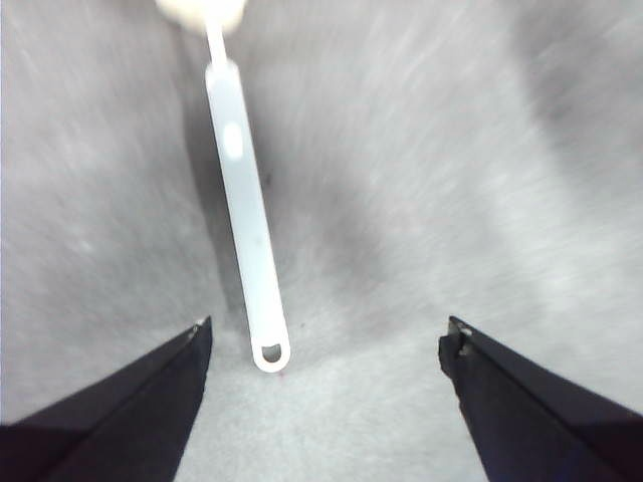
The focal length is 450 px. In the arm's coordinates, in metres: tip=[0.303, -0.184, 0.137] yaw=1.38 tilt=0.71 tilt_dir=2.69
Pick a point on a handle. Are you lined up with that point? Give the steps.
Handle: at (246, 220)
Spot straight below the gripper: (280, 361)
Error right in the picture ≈ -0.023 m
Error up in the picture ≈ 0.073 m
Picture right, in the arm's axes = (cos(yaw), sin(yaw)) = (cos(1.38), sin(1.38)) = (0.190, 0.982)
Picture up, in the arm's axes = (-sin(yaw), cos(yaw)) = (-0.982, 0.190)
Move = error right × picture right + error up × picture up = -0.023 × (0.190, 0.982) + 0.073 × (-0.982, 0.190) = (-0.076, -0.009) m
Target = tip + move = (0.303, -0.184) + (-0.076, -0.009) = (0.227, -0.193) m
Distance to move = √((-0.076)² + (-0.009)²) = 0.077 m
Lined up (within 0.02 m)? 0.077 ≥ 0.02, so no
